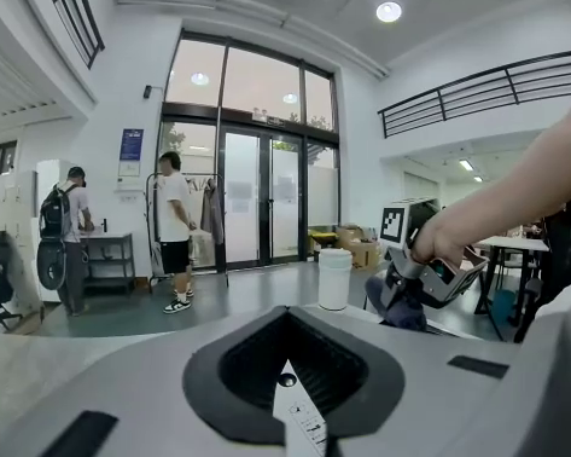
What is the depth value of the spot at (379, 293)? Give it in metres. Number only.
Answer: 0.31
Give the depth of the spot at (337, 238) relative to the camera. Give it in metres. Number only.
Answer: 3.48
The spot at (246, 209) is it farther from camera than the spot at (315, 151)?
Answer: No
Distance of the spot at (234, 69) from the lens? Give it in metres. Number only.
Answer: 2.59
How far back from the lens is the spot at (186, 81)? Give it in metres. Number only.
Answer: 2.26
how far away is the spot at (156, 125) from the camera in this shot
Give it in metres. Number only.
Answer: 2.03
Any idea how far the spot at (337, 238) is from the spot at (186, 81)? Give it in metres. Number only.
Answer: 3.91
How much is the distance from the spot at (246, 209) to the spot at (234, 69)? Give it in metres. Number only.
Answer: 2.62
